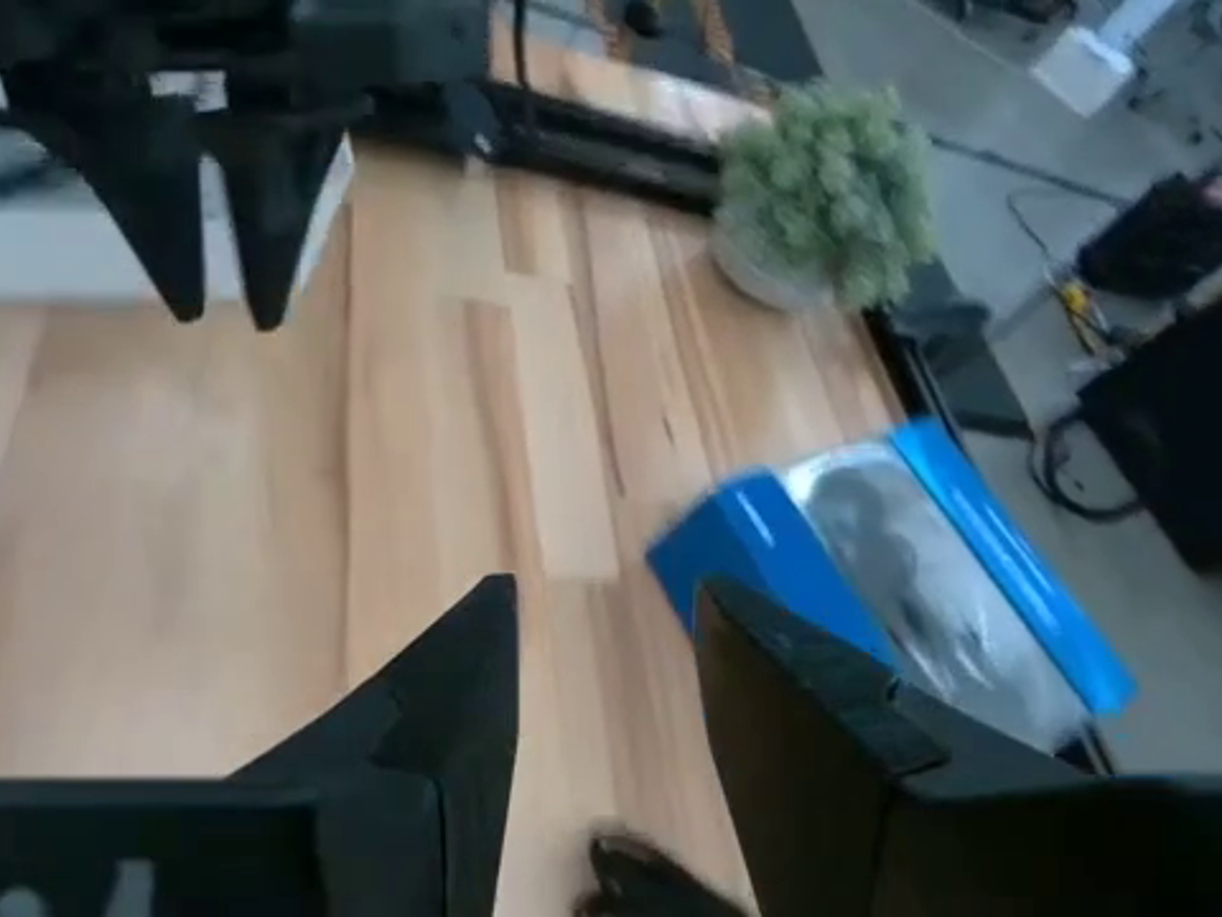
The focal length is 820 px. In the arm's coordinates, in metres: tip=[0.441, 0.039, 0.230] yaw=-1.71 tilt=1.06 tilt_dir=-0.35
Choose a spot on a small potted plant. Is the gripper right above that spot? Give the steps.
Small potted plant: at (826, 233)
Spot straight below the gripper: (332, 909)
Offset right in the picture ≈ 0.223 m
Offset up in the picture ≈ 0.363 m
Picture right, in the arm's axes = (cos(yaw), sin(yaw)) = (cos(-1.71), sin(-1.71)) = (-0.139, -0.990)
Picture up, in the arm's axes = (-sin(yaw), cos(yaw)) = (0.990, -0.139)
Move = offset right · picture right + offset up · picture up = 0.223 · (-0.139, -0.990) + 0.363 · (0.990, -0.139) = (0.328, -0.271) m
Goal = tip + move = (0.441, 0.039) + (0.328, -0.271) = (0.769, -0.232) m
Length of the move = √(0.328² + (-0.271)²) = 0.425 m
Lined up (within 0.02 m)? 0.425 ≥ 0.02, so no
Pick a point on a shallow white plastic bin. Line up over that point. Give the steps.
Shallow white plastic bin: at (26, 250)
Spot straight below the gripper: (332, 909)
Offset right in the picture ≈ -0.174 m
Offset up in the picture ≈ 0.231 m
Picture right, in the arm's axes = (cos(yaw), sin(yaw)) = (cos(-1.71), sin(-1.71)) = (-0.139, -0.990)
Picture up, in the arm's axes = (-sin(yaw), cos(yaw)) = (0.990, -0.139)
Move = offset right · picture right + offset up · picture up = -0.174 · (-0.139, -0.990) + 0.231 · (0.990, -0.139) = (0.253, 0.140) m
Goal = tip + move = (0.441, 0.039) + (0.253, 0.140) = (0.694, 0.179) m
Length of the move = √(0.253² + 0.140²) = 0.289 m
Lined up before the move (within 0.02 m)? 0.289 ≥ 0.02, so no
